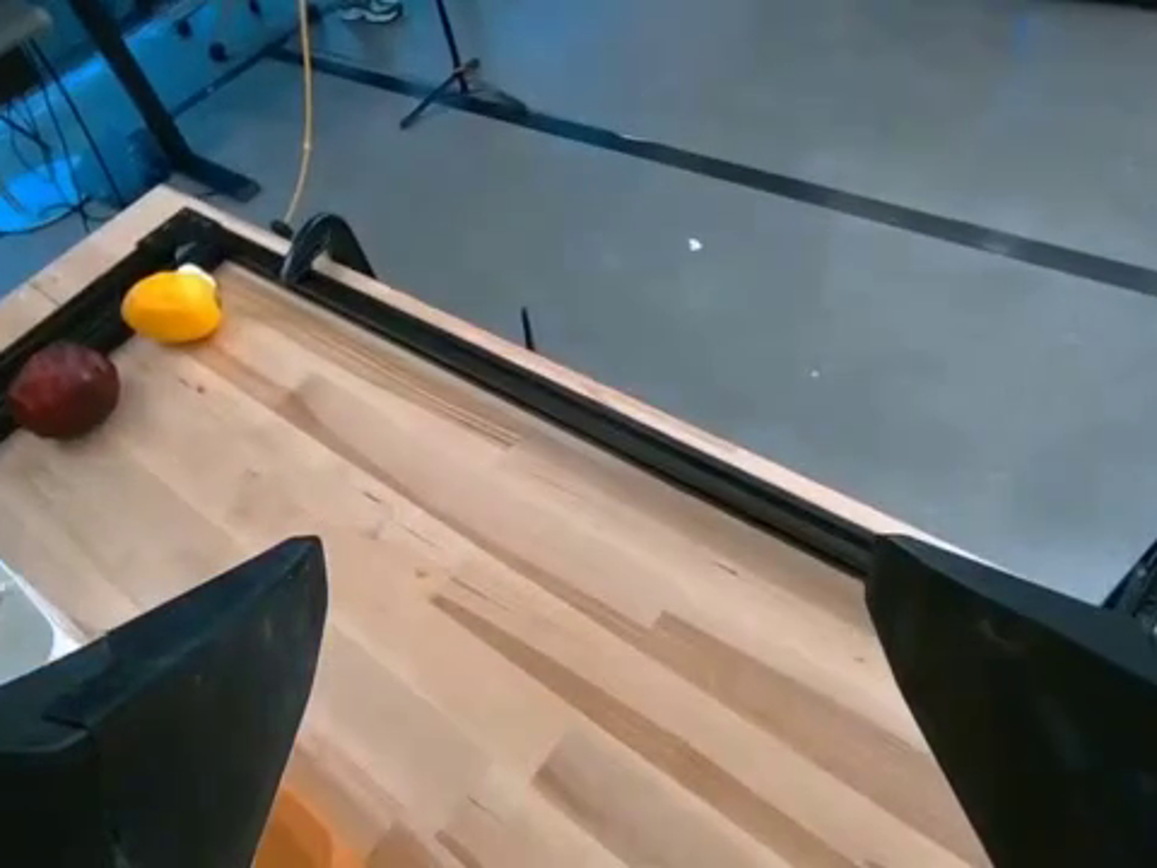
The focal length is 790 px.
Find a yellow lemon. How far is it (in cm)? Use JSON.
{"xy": [169, 312], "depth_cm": 62.2}
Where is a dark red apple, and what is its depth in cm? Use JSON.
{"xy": [61, 396], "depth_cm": 57.6}
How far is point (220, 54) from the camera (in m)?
2.962
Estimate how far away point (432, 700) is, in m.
0.422
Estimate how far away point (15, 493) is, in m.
0.585
